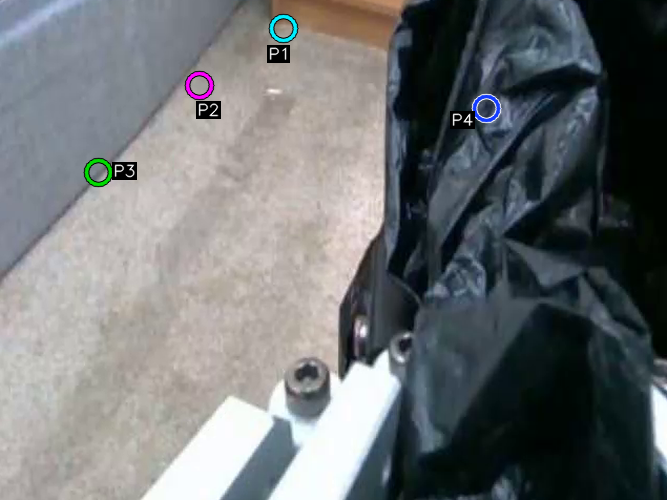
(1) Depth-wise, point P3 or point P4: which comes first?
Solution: Point P4.
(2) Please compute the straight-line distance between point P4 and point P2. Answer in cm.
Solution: Around 75.1 cm.
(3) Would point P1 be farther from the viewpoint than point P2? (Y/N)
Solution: Y.
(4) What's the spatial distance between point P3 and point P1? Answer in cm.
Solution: Around 41.9 cm.
